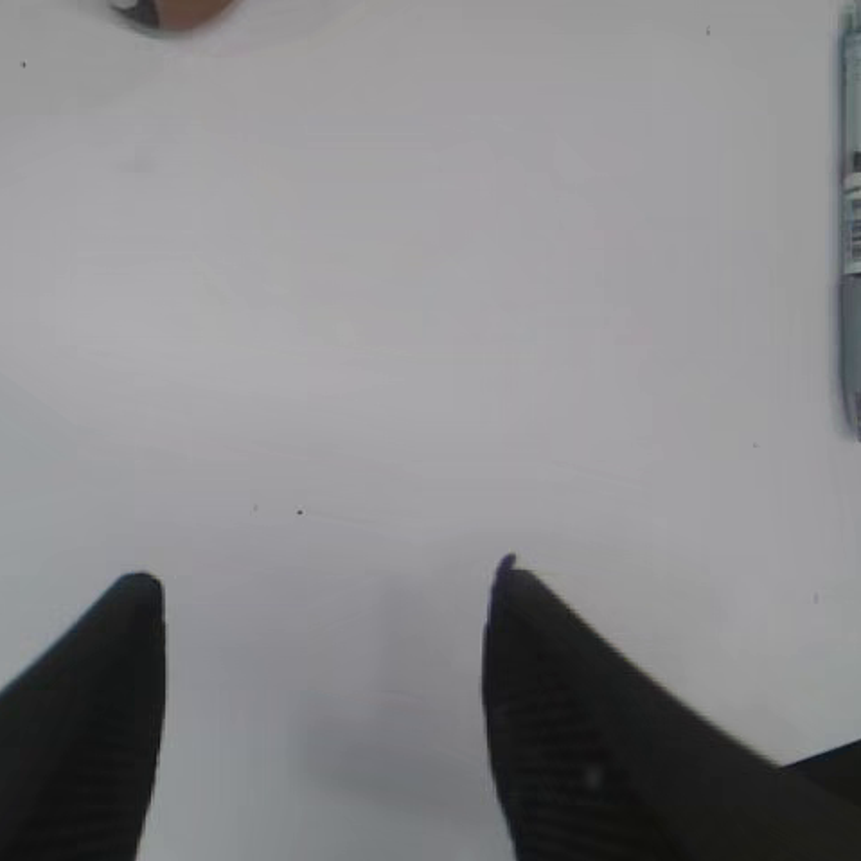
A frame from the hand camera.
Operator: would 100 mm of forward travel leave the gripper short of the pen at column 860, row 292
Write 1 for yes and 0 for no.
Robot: 1
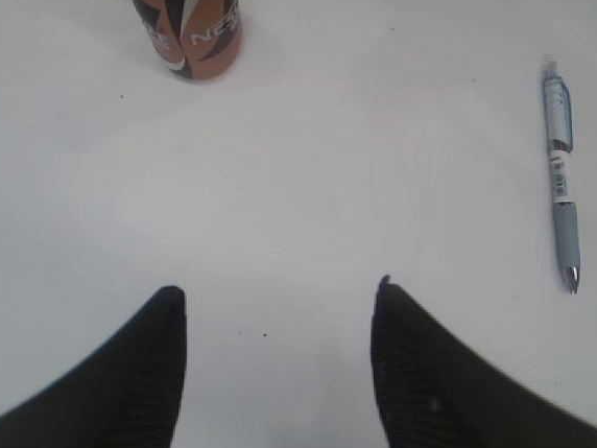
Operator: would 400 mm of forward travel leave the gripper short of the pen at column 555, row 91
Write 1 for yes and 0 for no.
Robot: 0
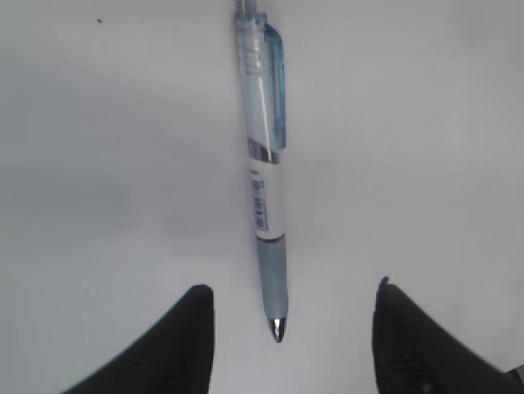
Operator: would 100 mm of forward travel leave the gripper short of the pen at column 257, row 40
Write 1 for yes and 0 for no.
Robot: 0
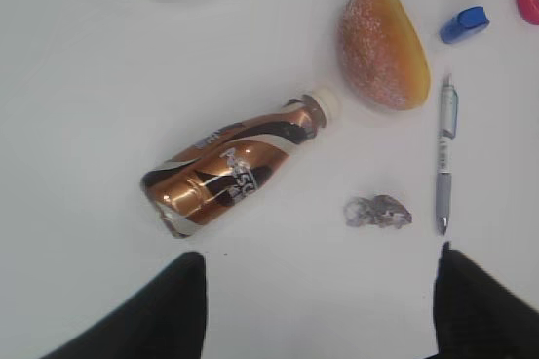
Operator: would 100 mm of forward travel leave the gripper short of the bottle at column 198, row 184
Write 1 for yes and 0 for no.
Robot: 1
